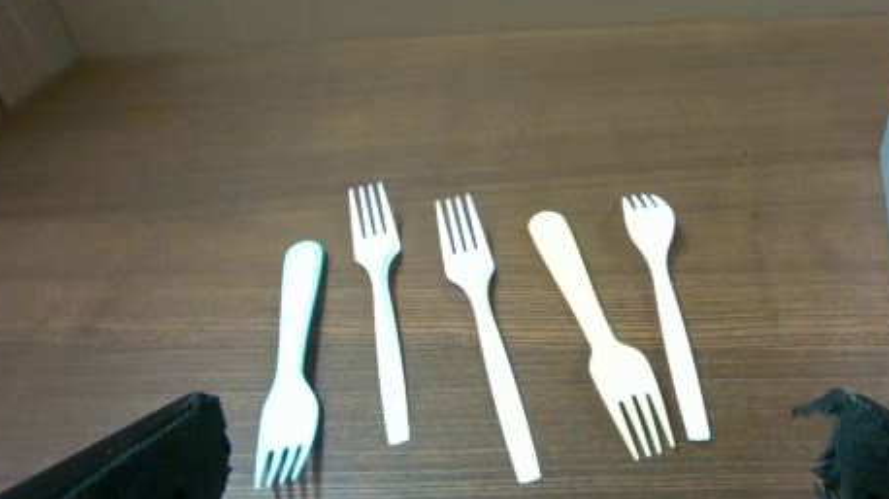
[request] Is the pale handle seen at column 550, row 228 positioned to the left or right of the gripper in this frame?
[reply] right
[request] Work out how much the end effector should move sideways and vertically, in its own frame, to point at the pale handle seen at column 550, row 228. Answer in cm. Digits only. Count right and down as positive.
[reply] [1.1, 10.5]
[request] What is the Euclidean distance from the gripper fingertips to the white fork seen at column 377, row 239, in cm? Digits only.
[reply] 29.4
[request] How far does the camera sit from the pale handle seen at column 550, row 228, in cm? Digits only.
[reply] 37.0
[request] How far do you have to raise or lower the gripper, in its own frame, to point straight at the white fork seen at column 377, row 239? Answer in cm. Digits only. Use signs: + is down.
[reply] 11.3
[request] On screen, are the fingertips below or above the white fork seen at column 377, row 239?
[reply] below
